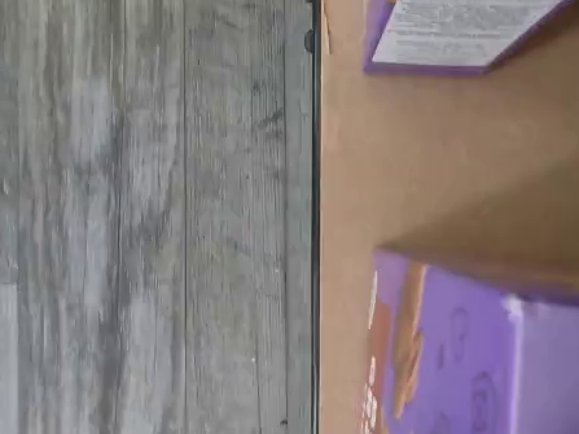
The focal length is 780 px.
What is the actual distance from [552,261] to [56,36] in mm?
244

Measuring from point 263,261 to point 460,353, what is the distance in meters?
0.244

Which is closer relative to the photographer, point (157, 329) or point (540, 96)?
point (540, 96)

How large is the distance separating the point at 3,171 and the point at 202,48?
108 millimetres

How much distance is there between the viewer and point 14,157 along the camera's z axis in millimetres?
372

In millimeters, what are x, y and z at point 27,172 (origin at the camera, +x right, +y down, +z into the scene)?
(-120, -20, 372)

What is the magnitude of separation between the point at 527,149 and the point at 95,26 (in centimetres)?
20.6

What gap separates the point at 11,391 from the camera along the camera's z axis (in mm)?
372

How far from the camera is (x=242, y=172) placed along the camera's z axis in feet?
1.216

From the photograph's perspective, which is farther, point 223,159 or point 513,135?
point 223,159

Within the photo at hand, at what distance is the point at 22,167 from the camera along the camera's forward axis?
1.219ft

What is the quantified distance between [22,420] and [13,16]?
0.609 feet

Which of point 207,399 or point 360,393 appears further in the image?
point 207,399

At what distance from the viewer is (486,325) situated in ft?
0.380

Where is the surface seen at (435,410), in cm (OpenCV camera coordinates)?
(2.8, 3.6, 14.6)

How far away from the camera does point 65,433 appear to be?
1.218 feet

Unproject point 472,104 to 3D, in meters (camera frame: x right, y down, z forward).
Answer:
(0.071, -0.044, 0.299)

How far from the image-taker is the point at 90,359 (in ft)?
1.218

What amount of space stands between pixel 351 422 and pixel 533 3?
17.3 centimetres

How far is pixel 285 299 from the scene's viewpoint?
37.1cm

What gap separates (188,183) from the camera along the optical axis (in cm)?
37.1
